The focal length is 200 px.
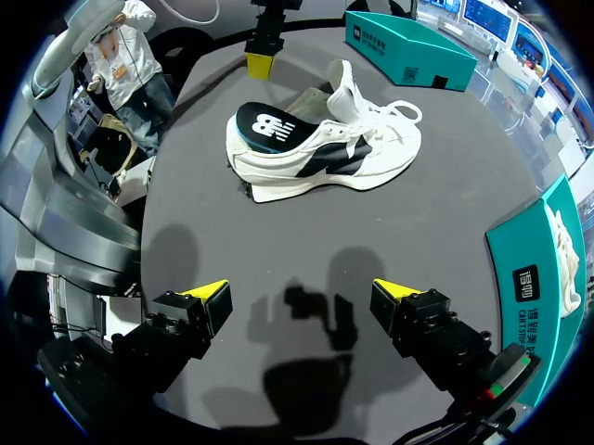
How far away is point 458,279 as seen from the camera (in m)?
0.208

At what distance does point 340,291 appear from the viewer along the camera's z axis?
0.756ft

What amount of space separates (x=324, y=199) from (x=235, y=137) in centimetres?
14.9

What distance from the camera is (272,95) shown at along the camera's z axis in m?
0.392

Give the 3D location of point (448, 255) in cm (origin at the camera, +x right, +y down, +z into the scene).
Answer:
(22.1, 6.1, 22.4)

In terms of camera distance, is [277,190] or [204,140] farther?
[204,140]

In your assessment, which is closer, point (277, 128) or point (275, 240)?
point (277, 128)

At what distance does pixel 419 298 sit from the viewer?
0.236 ft

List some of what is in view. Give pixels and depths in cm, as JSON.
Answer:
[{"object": "shoe", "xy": [325, 158], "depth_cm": 21.9}]

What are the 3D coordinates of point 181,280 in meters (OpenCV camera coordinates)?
(-0.184, 0.104, 0.256)

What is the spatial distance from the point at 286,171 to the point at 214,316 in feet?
0.582

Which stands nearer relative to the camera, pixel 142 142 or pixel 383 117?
pixel 383 117

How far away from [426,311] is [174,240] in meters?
0.345

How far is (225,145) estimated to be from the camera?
1.137 feet

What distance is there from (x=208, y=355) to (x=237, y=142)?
292mm

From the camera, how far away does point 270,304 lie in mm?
233

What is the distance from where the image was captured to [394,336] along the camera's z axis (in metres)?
0.077

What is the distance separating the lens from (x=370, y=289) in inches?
8.90
